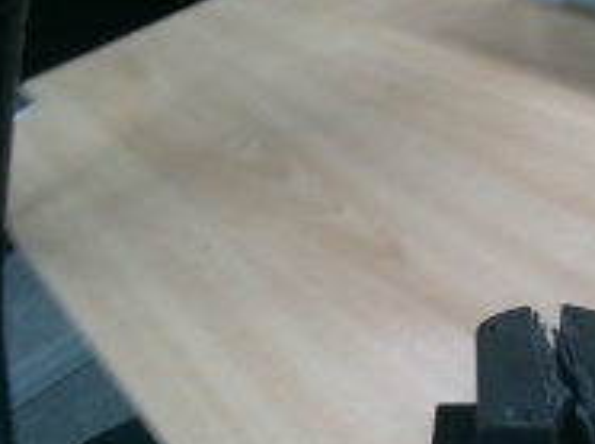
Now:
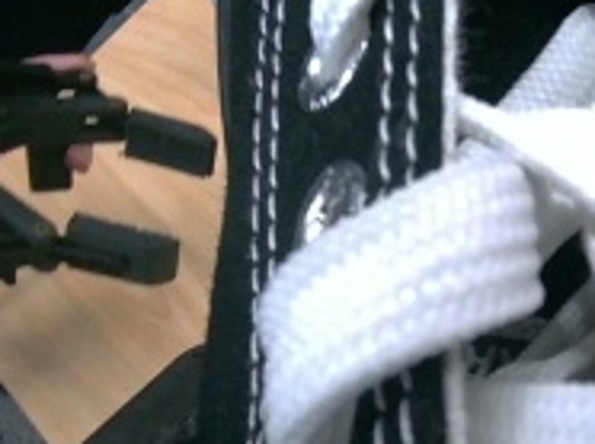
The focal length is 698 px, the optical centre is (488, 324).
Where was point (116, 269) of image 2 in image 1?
out of view
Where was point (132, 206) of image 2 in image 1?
[255, 87]
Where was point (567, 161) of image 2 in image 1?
out of view
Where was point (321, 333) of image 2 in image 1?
out of view
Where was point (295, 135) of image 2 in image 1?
out of view
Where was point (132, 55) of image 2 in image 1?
out of view
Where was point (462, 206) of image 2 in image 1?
out of view
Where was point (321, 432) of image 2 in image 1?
out of view
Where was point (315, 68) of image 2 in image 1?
out of view
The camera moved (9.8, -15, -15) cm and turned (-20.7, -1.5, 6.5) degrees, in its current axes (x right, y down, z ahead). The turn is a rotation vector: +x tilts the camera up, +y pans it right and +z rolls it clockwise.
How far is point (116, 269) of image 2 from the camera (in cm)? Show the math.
Match in image 1: out of view, so can't triangulate
Depth by eye ~ 27.4 cm
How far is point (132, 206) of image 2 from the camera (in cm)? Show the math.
Match in image 1: (255, 87)
Lens distortion: small
Corrected for the turn = (255, 87) rotated by (20.7, 1.5, -6.5) degrees = (181, -209)
Parallax in y = -209 - 206 = -415 px
Pixels from centre = -209 - 324 = -533 px
Depth = (focal length * move down - pixels from centre * move ahead) / parallax = (698 * (-15) - (-533) * (-15)) / (-415) = (-10470 - 7995) / (-415) = -18465 / (-415) = 44.5 cm
